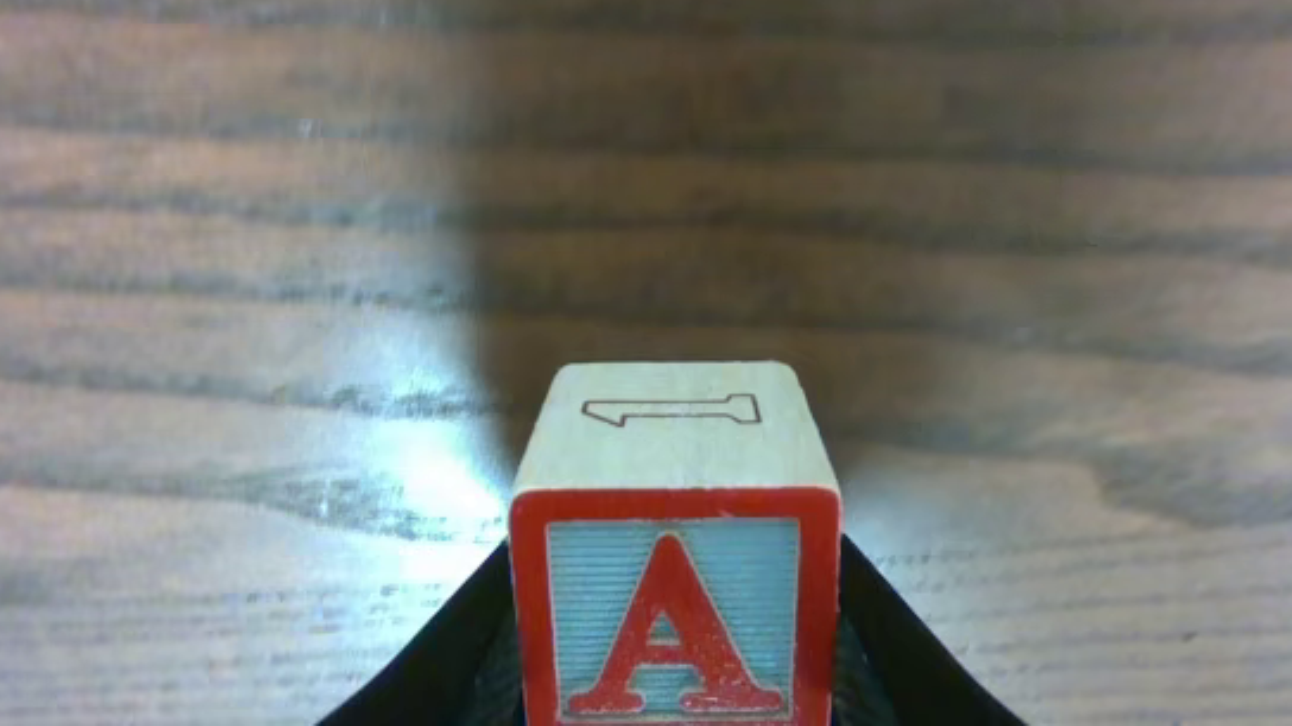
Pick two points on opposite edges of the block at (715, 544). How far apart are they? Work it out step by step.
Actual span: about 2.9 cm
Edge pixels: (511, 544), (837, 544)
Span in the image = 837 - 511 = 326 px
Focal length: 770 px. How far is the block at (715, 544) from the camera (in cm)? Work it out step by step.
Distance from the camera = focal length * actual span / span in the image = 770 * 2.9 / 326 = 6.8 cm
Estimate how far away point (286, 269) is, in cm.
9.3
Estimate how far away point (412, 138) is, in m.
0.088
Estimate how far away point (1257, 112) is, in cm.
8.6
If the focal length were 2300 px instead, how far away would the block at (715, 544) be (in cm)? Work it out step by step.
Distance from the camera = focal length * actual span / span in the image = 2300 * 2.9 / 326 = 20.5 cm
